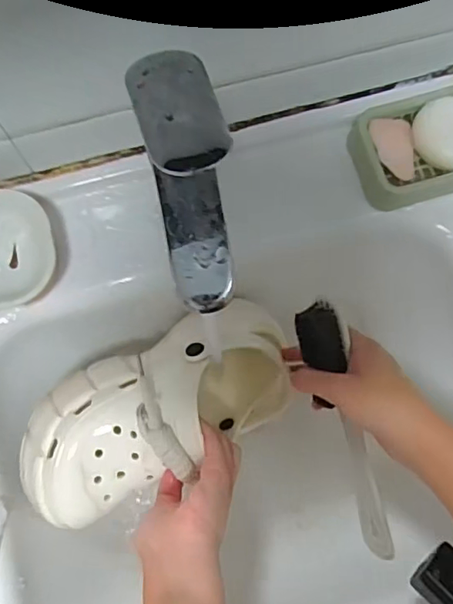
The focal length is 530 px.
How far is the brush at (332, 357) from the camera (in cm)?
42.5
